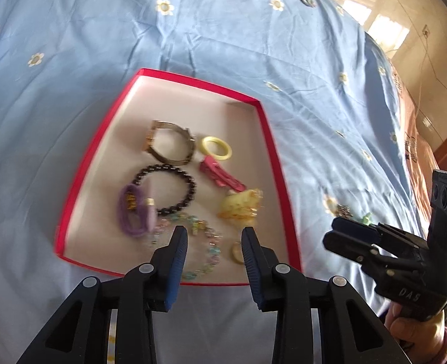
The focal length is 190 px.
<question>Would you say point x=364, y=158 or the red tray at x=270, y=152 is farther from the camera?</question>
<answer>point x=364, y=158</answer>
<question>Judge whether the pink clip at x=221, y=174 lies more than 40 centimeters away from the camera. Reply YES or NO.</question>
<answer>NO</answer>
<question>Can you tell how far the watch at x=168, y=145 is from the camera?</question>
<answer>22.1 centimeters</answer>
